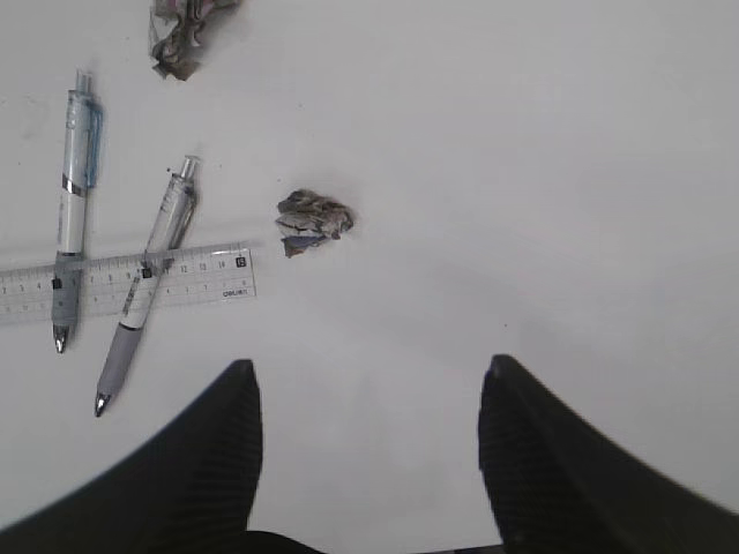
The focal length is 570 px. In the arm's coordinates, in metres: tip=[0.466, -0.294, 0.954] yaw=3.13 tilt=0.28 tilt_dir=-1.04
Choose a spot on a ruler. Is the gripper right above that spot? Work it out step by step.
Ruler: pixel (209, 276)
Where the gripper would land: (408, 243)
Gap right in the image ~ -0.102 m
Gap up in the image ~ -0.018 m
Image right, in the arm's axes = (cos(yaw), sin(yaw)) = (cos(3.13), sin(3.13)) = (-1.000, 0.012)
Image up, in the arm's axes = (-sin(yaw), cos(yaw)) = (-0.012, -1.000)
Move = gap right * image right + gap up * image up = -0.102 * (-1.000, 0.012) + (-0.018) * (-0.012, -1.000) = (0.102, 0.017) m
New position = tip + move = (0.466, -0.294) + (0.102, 0.017) = (0.568, -0.277) m
Distance to move = sqrt(0.102**2 + 0.017**2) = 0.103 m
Lined up (within 0.02 m)? 0.103 >= 0.02, so no
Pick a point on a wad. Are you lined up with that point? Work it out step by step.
Wad: pixel (313, 221)
Where the gripper would land: (408, 243)
Gap right in the image ~ -0.046 m
Gap up in the image ~ 0.012 m
Image right, in the arm's axes = (cos(yaw), sin(yaw)) = (cos(3.13), sin(3.13)) = (-1.000, 0.012)
Image up, in the arm's axes = (-sin(yaw), cos(yaw)) = (-0.012, -1.000)
Move = gap right * image right + gap up * image up = -0.046 * (-1.000, 0.012) + 0.012 * (-0.012, -1.000) = (0.046, -0.013) m
New position = tip + move = (0.466, -0.294) + (0.046, -0.013) = (0.512, -0.307) m
Distance to move = sqrt(0.046**2 + (-0.013)**2) = 0.048 m
Lined up (within 0.02 m)? 0.048 >= 0.02, so no
